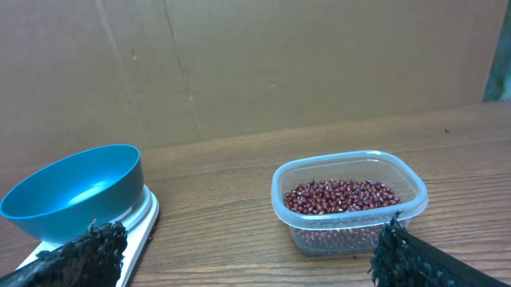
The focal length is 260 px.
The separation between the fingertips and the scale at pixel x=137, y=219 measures 30.9 centimeters.
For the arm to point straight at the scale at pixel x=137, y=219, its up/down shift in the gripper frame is 17.1 centimeters down.
